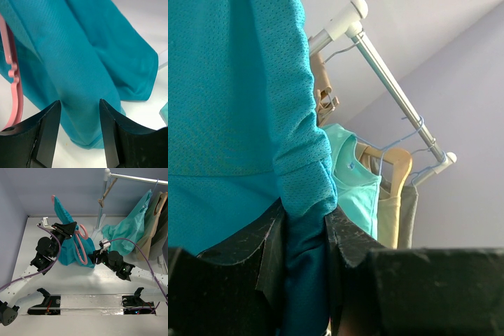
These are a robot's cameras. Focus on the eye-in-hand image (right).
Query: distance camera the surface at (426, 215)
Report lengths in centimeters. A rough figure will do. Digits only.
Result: 76
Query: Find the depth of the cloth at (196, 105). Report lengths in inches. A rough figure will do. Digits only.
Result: 5
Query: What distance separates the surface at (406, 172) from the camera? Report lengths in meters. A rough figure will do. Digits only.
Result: 0.62
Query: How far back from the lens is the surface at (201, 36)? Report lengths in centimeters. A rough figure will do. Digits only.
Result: 12
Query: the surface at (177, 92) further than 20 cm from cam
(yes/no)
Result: No.
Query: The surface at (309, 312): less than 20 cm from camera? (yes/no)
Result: Yes.
